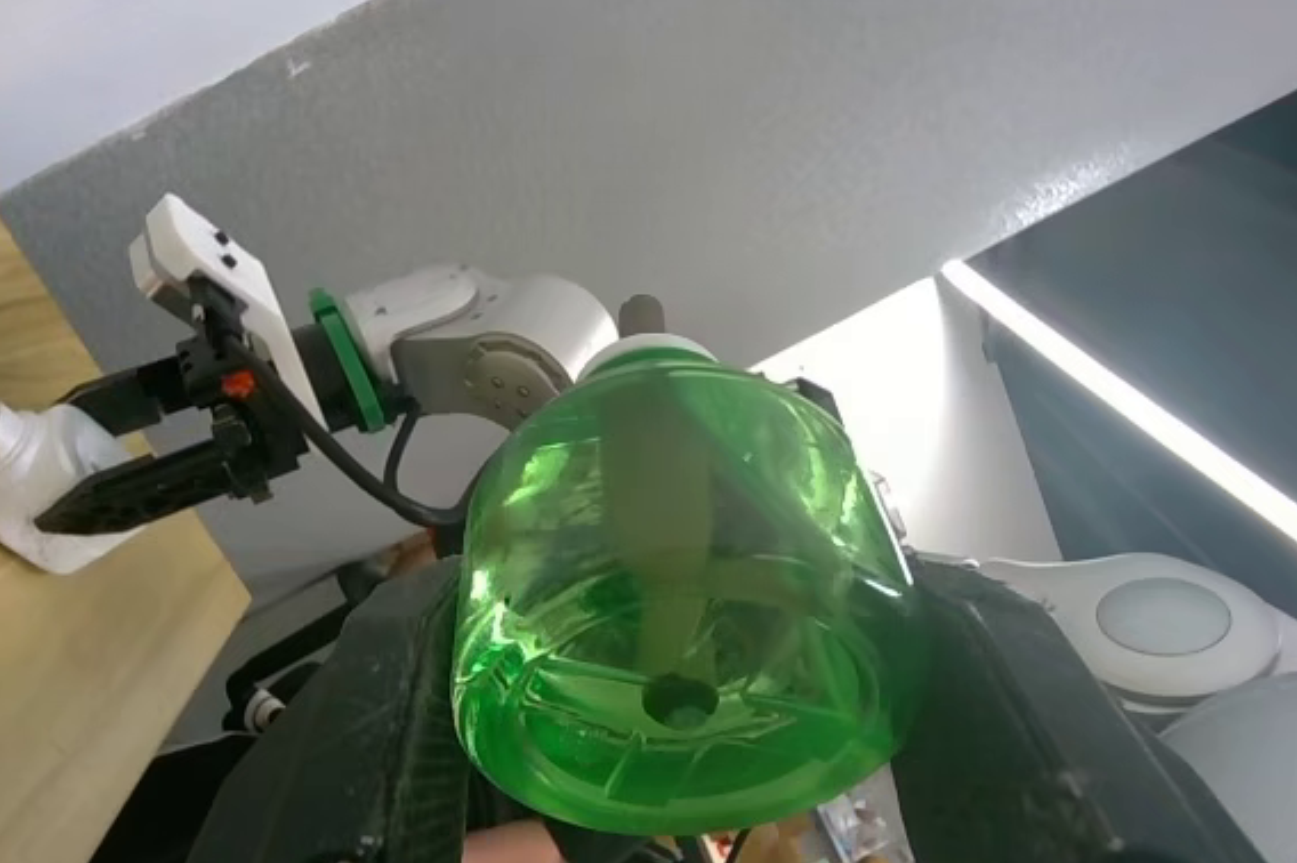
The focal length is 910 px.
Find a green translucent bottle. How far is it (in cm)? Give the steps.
Location: (690, 654)
Edge pixels: (462, 590), (912, 590)
Size in the image = 912 − 462 = 450 px
Real size ≈ 3.9 cm
Distance = focal length × real size / size in the image = 910 × 3.9 / 450 = 7.9 cm
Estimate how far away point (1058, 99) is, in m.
0.914
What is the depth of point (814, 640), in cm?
7.7
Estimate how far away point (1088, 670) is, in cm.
6.9
